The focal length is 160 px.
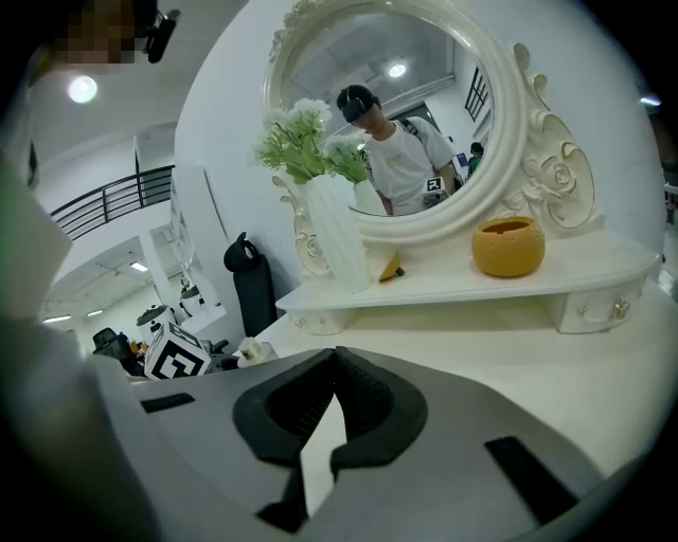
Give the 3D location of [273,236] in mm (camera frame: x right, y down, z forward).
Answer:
(-287, -141, 669)

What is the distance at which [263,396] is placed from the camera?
0.172 feet

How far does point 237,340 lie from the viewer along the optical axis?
0.966m

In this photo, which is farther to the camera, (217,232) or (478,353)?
(217,232)

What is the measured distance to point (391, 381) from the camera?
0.213 ft

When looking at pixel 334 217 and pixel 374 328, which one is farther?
pixel 374 328

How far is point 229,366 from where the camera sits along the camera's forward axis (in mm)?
216

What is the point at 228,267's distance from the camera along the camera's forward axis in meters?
0.845

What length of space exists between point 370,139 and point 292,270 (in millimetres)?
551

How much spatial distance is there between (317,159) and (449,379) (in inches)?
11.96

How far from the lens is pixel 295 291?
45.3 centimetres

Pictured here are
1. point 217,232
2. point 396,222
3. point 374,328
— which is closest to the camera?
point 396,222

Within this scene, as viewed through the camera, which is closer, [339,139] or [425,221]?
[425,221]

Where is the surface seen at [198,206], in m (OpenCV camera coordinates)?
(-1.027, -0.452, 0.906)

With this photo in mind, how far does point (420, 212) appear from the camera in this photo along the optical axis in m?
0.249

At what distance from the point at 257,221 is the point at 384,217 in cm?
64.4

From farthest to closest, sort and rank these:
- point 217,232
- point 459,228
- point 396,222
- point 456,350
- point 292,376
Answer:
point 217,232 > point 396,222 > point 459,228 > point 456,350 > point 292,376

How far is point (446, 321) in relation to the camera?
238 millimetres

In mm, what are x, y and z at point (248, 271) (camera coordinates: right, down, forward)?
(-466, 15, 761)

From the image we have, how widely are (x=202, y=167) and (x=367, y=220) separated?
1.504m

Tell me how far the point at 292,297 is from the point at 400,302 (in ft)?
0.934

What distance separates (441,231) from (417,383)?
0.788 ft

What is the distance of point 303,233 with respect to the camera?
41.8 centimetres
